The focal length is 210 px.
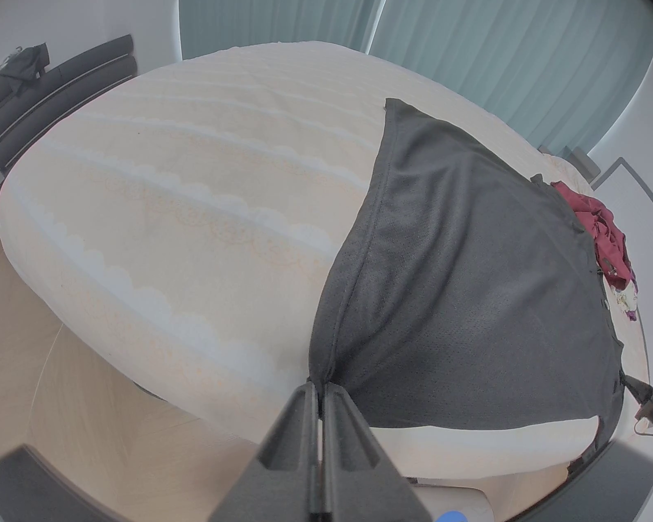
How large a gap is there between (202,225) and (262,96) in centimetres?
24.2

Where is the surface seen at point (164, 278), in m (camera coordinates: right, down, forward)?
(-0.086, 0.008, 0.096)

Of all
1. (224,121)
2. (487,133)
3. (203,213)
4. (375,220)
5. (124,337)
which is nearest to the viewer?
(124,337)

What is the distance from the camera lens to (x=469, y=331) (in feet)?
0.389

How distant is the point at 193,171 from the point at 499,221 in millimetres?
286

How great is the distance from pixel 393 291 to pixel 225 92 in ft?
1.117

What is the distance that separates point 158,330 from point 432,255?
0.171m

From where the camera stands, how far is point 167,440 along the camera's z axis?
0.995 feet

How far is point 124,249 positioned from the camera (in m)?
0.097

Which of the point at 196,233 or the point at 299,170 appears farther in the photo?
the point at 299,170

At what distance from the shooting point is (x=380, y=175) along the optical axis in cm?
18.0

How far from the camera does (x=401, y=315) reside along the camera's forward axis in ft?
0.376

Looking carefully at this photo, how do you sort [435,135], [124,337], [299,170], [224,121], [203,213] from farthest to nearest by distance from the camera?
[435,135] > [224,121] > [299,170] > [203,213] > [124,337]

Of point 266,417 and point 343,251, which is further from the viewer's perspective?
point 343,251

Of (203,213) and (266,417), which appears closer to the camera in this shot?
(266,417)

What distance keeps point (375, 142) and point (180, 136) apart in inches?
8.03

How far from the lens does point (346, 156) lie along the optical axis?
0.631ft

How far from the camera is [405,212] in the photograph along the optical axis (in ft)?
0.514

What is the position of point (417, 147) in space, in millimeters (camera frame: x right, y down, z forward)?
(107, -135, 226)

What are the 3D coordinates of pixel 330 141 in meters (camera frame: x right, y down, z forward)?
(0.005, -0.122, 0.203)

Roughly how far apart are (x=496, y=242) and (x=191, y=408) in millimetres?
261

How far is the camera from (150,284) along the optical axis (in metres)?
0.092

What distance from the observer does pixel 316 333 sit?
0.324ft
